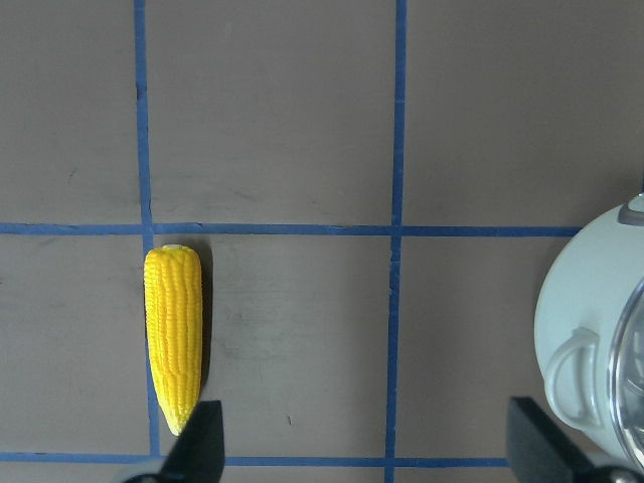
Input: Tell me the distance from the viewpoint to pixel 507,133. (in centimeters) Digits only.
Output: 43.3
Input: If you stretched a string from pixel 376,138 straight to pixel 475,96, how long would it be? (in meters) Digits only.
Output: 0.098
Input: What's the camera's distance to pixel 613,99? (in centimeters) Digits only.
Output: 42.9
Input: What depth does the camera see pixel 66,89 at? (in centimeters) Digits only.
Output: 42.8
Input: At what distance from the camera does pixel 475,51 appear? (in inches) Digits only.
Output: 16.7
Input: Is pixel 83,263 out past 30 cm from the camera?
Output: yes
